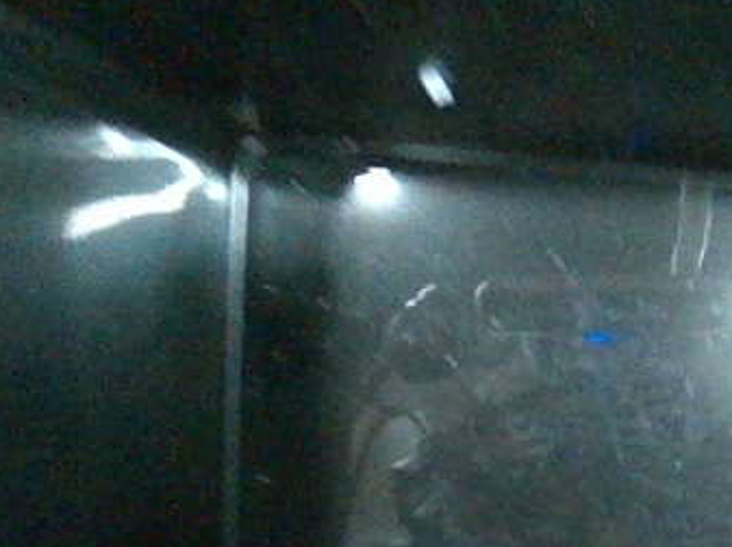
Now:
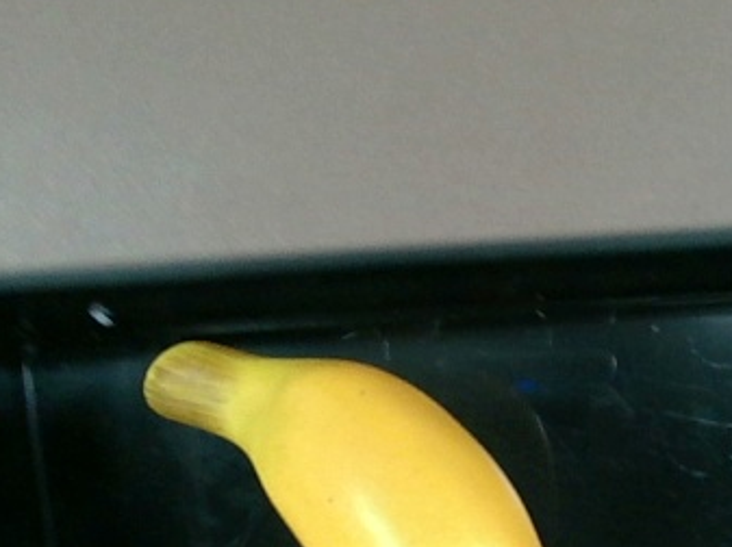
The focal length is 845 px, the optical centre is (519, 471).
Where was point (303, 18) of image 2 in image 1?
out of view
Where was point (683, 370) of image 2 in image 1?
out of view
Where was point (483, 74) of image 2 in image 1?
out of view
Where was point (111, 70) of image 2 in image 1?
out of view
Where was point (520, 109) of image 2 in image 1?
out of view
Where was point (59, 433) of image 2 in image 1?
[273, 281]
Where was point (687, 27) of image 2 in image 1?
out of view
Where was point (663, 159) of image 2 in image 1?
out of view
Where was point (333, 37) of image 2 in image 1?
out of view
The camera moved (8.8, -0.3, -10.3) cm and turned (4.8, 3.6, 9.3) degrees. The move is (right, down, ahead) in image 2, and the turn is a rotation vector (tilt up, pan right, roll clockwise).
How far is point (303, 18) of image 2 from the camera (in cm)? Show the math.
In image 1: out of view, so can't triangulate
Estimated depth ≈ 27.4 cm
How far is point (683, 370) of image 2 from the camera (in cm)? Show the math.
In image 1: out of view, so can't triangulate
Estimated depth ≈ 28.3 cm
